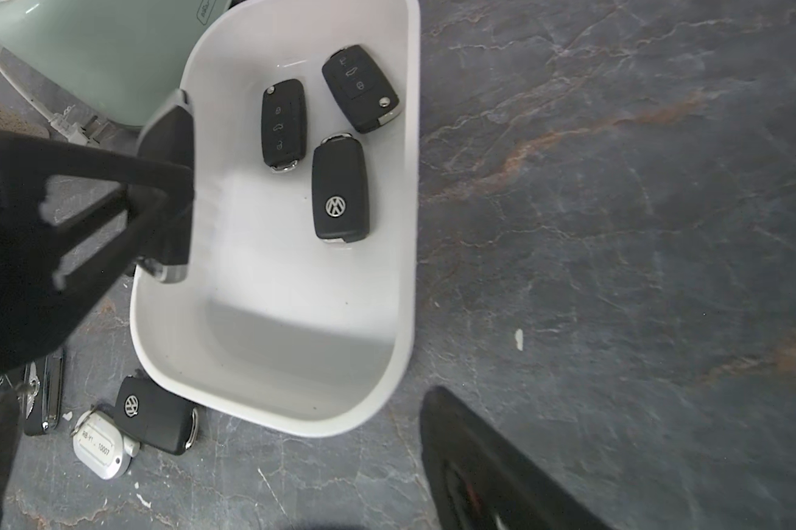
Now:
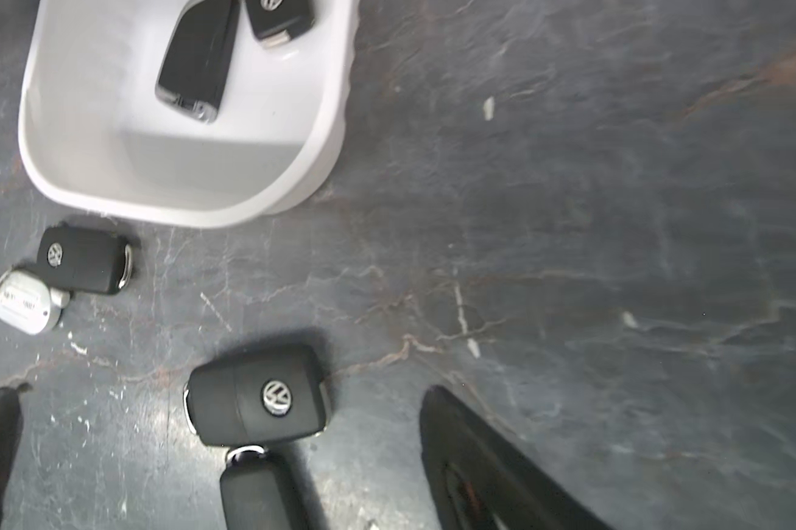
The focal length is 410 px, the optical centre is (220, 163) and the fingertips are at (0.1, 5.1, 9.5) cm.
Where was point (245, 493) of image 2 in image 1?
out of view
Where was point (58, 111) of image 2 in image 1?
[159, 293]
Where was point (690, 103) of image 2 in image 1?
[705, 371]
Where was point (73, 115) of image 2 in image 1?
[171, 295]
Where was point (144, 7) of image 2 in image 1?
[227, 196]
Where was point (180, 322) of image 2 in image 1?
[238, 494]
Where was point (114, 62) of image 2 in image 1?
[202, 243]
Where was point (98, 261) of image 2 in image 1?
[169, 420]
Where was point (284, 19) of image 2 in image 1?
[343, 229]
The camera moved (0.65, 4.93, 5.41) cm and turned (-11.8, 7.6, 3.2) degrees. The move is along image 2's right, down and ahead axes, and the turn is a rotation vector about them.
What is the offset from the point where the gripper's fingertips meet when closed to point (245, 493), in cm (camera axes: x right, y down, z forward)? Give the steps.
Same point in image 1: out of view, so can't triangulate
Depth by eye ≈ 17.3 cm
Right of the camera ≈ 1.0 cm
Down from the camera ≈ 13.1 cm
Offset = (right, down, depth) − fingertips = (1.0, 13.1, 17.3) − (0.1, 5.1, 9.5) = (0.9, 8.0, 7.8) cm
Between the fingers? no
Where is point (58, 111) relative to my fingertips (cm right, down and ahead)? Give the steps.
Same point in image 1: (159, 293)
Lens distortion: small, but non-square pixels can throw off triangulation
Depth by eye ≈ 22.5 cm
Right of the camera ≈ -8.9 cm
Down from the camera ≈ -2.7 cm
Offset = (right, down, depth) − fingertips = (-8.9, -2.7, 22.5) − (0.1, 5.1, 9.5) = (-9.0, -7.8, 13.0) cm
Between the fingers? no
